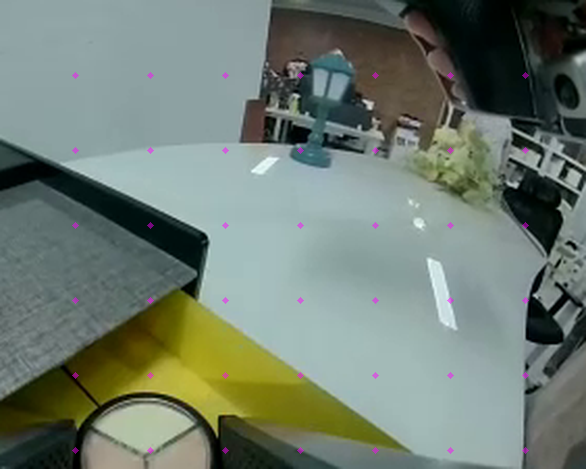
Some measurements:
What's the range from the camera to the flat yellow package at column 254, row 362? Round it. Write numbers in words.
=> Five inches
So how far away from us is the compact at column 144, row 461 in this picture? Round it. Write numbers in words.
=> Three inches
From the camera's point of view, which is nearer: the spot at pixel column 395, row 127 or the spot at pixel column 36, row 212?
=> The spot at pixel column 36, row 212
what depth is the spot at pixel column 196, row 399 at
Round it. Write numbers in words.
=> Five inches
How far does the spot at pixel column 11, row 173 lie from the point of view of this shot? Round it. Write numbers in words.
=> Five inches
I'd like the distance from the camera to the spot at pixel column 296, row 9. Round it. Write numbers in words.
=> Two hundred six inches
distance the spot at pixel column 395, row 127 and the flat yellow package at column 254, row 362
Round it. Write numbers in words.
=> Two hundred twenty-nine inches
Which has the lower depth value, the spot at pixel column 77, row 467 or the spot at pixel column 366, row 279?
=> The spot at pixel column 77, row 467
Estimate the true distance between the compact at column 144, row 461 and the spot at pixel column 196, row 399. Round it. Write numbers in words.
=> Two inches
